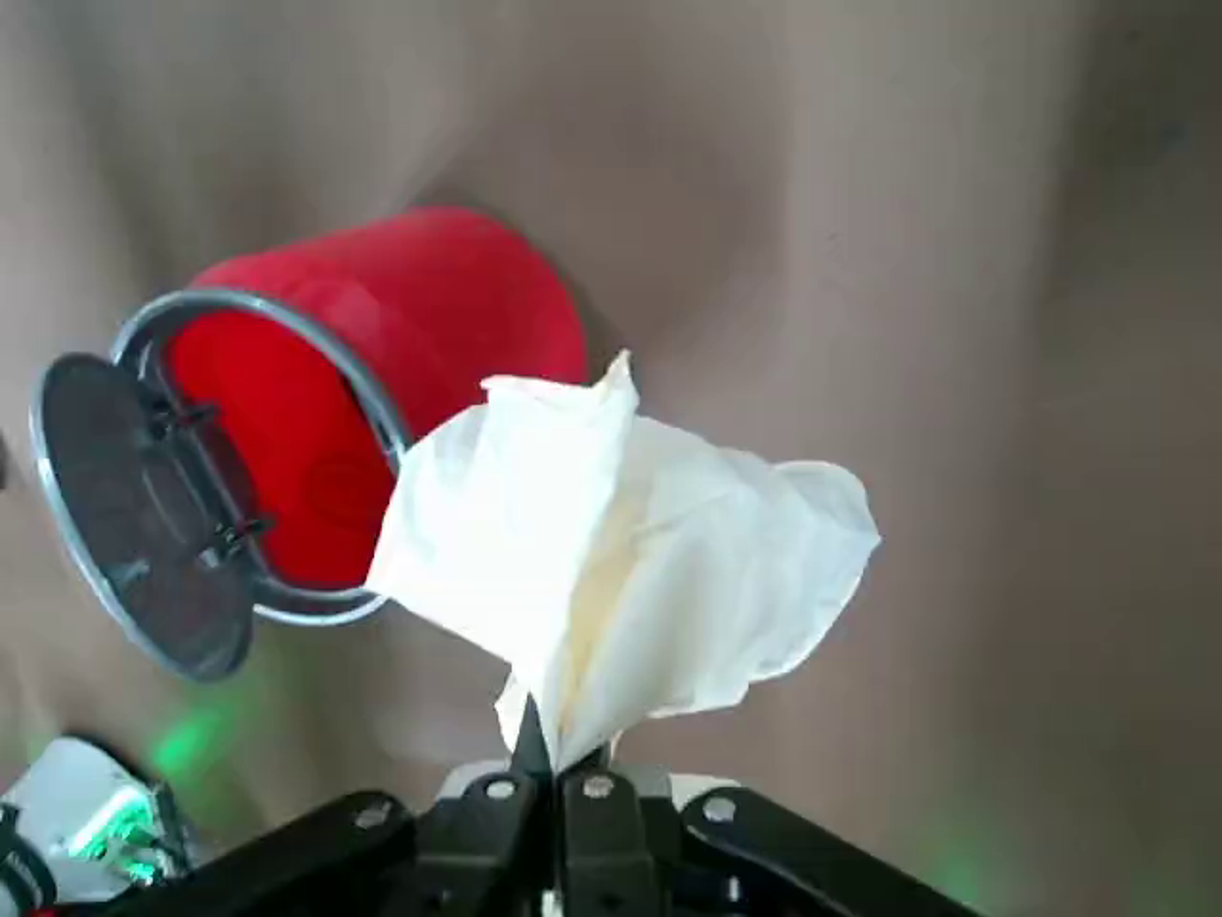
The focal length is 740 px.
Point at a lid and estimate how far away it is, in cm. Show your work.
Pixel: (149, 535)
Endpoints: (86, 355), (215, 678)
Apparent span = sqrt((215 - 86)^2 + (678 - 355)^2) = 348 px
Physical span ≈ 14.3 cm
Distance = focal length * physical span / apparent span = 740 * 14.3 / 348 = 30.4 cm
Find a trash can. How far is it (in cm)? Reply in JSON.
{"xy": [218, 459], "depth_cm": 35.6}
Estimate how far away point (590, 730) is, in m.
0.128
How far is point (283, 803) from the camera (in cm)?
81.3
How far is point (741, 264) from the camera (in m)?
0.431
